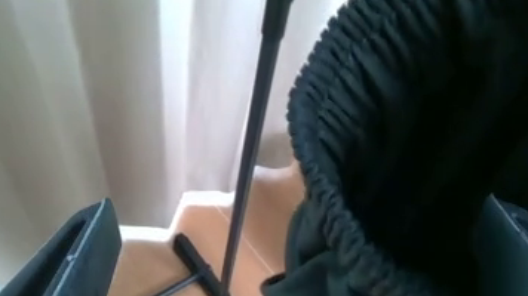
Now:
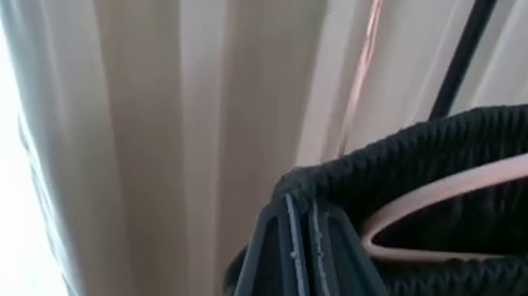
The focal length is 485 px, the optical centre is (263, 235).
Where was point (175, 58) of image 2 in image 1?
out of view
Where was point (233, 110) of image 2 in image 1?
out of view
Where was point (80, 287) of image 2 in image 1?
out of view
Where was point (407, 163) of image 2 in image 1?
moved
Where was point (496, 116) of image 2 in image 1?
moved
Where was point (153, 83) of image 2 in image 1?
out of view
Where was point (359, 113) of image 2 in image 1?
out of view
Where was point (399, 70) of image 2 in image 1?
out of view
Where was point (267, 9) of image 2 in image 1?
out of view
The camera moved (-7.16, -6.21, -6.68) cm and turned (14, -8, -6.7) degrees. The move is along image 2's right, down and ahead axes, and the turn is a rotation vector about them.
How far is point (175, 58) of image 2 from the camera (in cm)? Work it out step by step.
Match in image 1: out of view, so can't triangulate
Depth ≈ 61.3 cm
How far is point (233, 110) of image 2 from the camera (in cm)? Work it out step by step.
Match in image 1: out of view, so can't triangulate
Depth ≈ 78.2 cm
